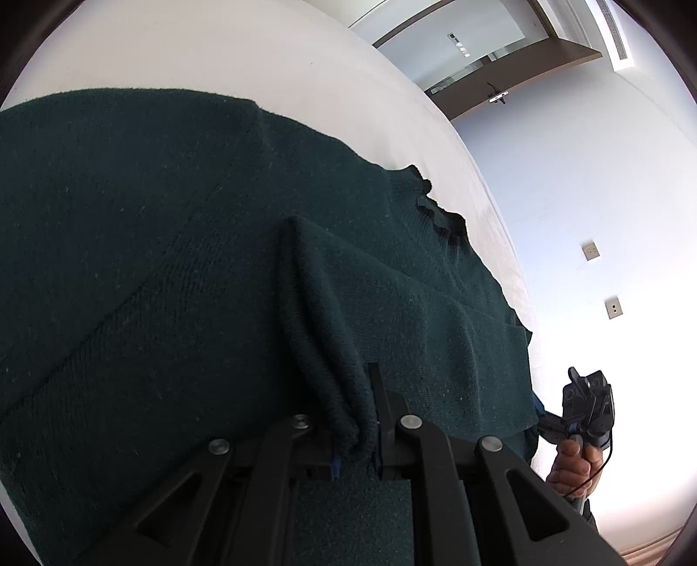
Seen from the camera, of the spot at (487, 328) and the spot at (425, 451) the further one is the spot at (487, 328).
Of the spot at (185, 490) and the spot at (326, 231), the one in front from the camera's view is the spot at (185, 490).
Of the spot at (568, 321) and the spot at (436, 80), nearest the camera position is the spot at (568, 321).
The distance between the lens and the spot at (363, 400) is 3.5 in.
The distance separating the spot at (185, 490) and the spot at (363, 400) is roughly 2.6 in.
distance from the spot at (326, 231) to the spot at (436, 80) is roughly 124.2 in
